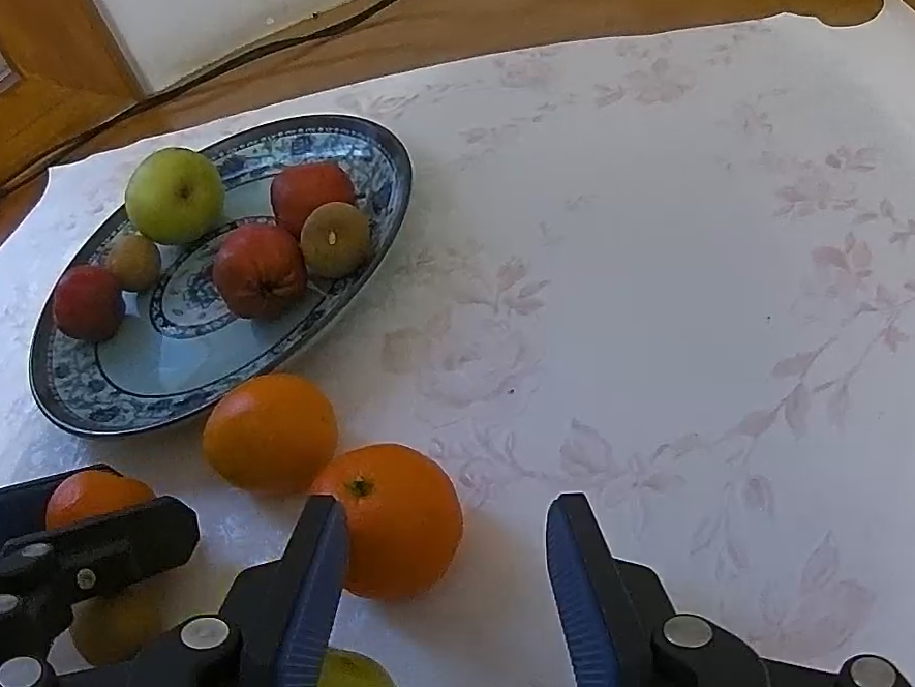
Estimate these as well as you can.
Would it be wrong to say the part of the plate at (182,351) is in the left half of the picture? no
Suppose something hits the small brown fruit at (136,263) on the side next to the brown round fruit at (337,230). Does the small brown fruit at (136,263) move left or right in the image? left
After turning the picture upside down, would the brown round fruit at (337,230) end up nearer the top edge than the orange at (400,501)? no
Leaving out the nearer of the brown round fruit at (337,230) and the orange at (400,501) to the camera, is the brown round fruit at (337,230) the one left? yes
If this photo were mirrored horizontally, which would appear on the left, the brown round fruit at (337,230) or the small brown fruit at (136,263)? the brown round fruit
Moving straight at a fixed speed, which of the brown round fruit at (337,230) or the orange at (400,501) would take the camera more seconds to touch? the brown round fruit
